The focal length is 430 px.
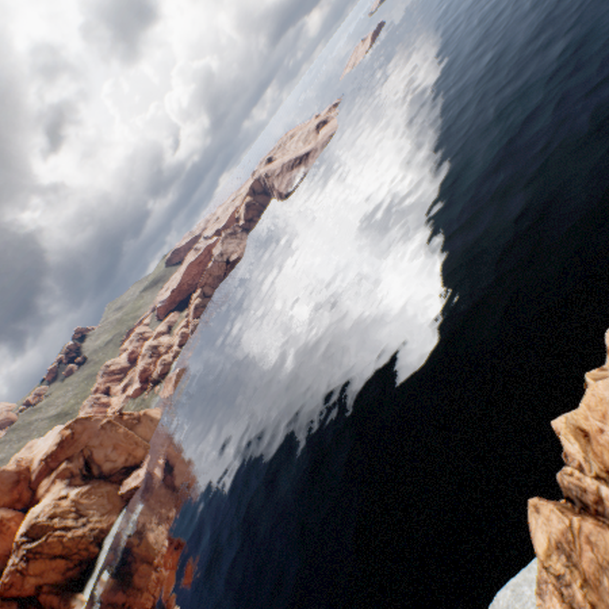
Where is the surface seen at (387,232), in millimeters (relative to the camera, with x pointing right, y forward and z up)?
(12871, 67164, 10994)

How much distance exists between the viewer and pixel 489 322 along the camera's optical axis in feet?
127

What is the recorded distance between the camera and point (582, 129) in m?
43.9

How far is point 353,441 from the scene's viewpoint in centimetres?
4399

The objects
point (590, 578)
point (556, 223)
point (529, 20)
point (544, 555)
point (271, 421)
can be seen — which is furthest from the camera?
point (529, 20)

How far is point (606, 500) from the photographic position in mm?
12390

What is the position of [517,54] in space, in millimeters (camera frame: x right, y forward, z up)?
(32106, 66610, 37379)

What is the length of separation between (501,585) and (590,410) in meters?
18.2

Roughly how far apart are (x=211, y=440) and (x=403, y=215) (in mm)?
50092

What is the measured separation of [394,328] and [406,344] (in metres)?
4.06

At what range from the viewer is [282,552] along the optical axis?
42.9 m

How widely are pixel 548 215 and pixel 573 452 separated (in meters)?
32.0

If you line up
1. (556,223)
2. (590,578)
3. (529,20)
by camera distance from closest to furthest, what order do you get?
(590,578) < (556,223) < (529,20)

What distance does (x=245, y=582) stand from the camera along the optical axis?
44.8m

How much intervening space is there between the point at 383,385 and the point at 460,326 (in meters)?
10.1

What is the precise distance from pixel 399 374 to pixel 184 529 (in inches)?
1705

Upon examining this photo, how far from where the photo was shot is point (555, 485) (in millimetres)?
26039

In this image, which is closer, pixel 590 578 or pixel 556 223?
pixel 590 578

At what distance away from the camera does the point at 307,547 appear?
132 ft

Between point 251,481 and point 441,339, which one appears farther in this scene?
point 251,481

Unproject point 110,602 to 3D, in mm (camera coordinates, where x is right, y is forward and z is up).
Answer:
(-32450, 70642, -50082)

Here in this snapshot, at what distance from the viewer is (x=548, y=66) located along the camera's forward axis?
186ft
